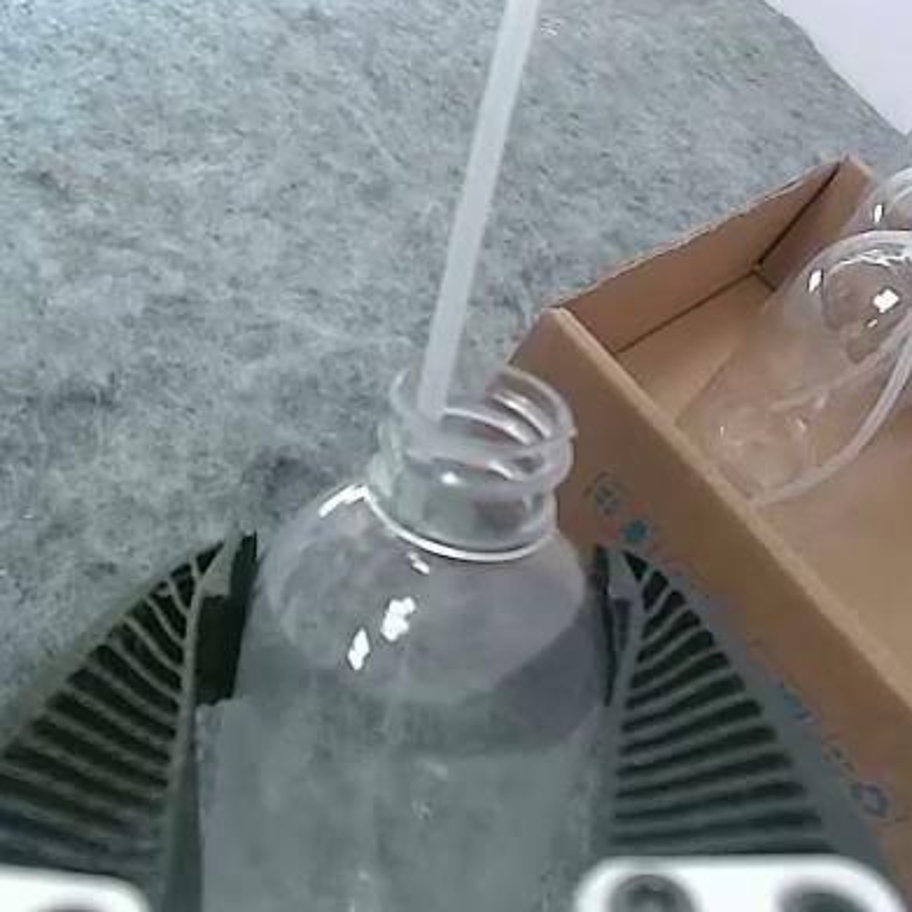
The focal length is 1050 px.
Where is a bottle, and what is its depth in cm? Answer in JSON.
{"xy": [407, 731], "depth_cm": 11.1}
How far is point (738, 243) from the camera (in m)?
0.36
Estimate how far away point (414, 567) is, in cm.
11.4
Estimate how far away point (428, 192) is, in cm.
37.3
